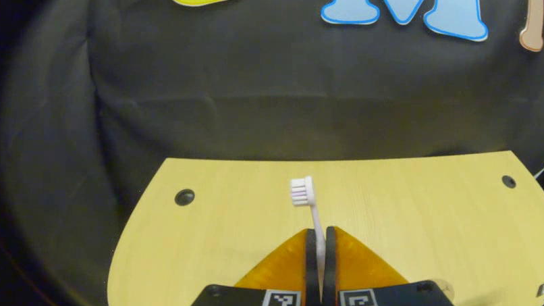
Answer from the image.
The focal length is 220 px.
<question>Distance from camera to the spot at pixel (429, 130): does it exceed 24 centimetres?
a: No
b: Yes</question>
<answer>b</answer>
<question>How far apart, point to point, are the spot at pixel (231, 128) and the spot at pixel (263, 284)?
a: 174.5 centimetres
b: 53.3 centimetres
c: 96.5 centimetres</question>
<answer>b</answer>
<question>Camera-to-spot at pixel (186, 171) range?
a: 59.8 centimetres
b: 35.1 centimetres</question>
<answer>a</answer>
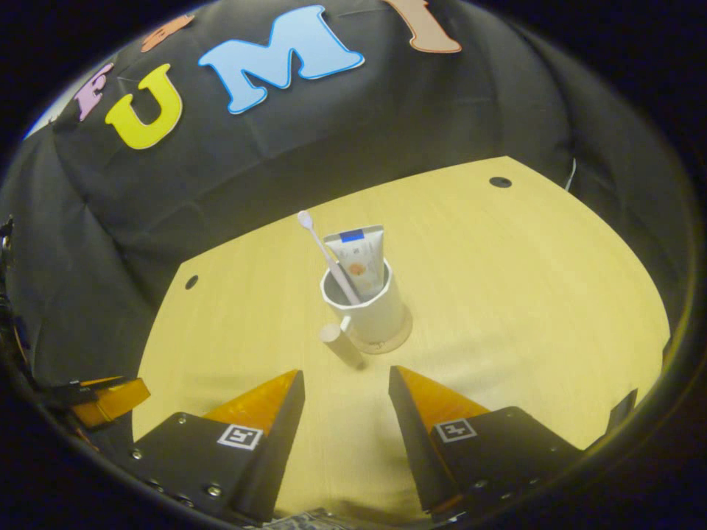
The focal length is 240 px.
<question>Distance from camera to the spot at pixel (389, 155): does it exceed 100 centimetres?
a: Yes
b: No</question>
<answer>b</answer>
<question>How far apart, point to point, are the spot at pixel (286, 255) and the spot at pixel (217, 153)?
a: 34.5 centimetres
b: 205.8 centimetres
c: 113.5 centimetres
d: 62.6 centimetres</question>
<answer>a</answer>
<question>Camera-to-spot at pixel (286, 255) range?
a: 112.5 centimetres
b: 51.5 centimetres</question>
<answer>b</answer>
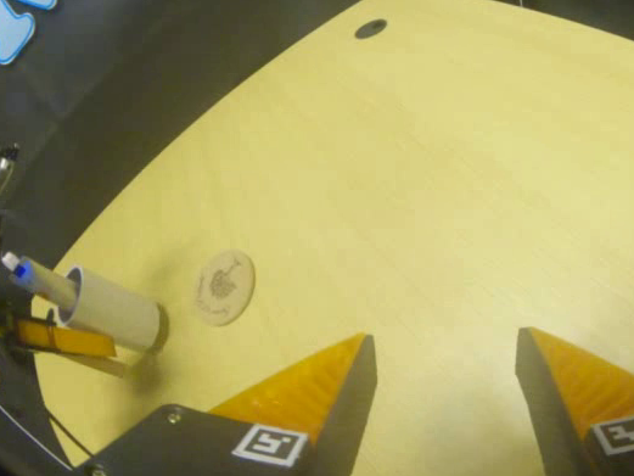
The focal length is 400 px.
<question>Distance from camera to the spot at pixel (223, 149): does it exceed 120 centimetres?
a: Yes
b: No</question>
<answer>b</answer>
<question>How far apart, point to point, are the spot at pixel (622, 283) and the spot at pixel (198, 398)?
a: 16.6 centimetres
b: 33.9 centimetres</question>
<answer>b</answer>
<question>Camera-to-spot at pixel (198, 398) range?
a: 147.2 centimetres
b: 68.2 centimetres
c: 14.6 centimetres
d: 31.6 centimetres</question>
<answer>d</answer>
